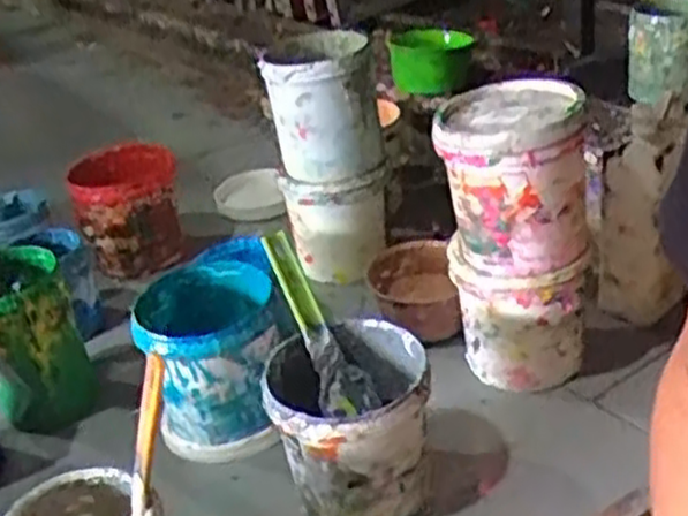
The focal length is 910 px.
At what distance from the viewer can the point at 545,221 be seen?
72.2 centimetres

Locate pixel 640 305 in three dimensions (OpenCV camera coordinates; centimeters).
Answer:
(28.3, 4.6, 86.6)

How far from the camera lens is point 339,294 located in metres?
1.029

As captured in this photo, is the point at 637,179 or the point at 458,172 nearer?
the point at 458,172

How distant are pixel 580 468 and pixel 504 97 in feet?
1.095

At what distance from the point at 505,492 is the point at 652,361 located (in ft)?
0.622

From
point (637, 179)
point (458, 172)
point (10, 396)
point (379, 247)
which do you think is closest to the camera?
point (458, 172)

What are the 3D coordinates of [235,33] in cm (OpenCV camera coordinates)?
(-20.5, -42.5, 172.8)

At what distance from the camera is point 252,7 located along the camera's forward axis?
1536 millimetres

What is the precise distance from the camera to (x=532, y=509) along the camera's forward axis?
0.791 m

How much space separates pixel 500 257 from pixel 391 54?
1.814 feet

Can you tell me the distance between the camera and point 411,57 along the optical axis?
3.975 ft

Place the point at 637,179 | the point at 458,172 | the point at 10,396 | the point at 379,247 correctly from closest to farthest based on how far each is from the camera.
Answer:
the point at 458,172, the point at 637,179, the point at 10,396, the point at 379,247

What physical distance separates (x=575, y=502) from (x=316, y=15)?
36.09 inches

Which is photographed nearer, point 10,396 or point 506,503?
point 506,503

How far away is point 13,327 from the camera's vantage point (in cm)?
84.5

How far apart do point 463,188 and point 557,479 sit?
0.277 metres

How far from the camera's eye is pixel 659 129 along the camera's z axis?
0.792 m

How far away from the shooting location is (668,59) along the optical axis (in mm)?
983

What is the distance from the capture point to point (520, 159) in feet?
2.276

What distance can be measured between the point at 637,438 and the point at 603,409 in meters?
0.044

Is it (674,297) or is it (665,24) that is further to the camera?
(665,24)

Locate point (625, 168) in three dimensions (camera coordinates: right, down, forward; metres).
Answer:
(0.251, -0.080, 0.811)
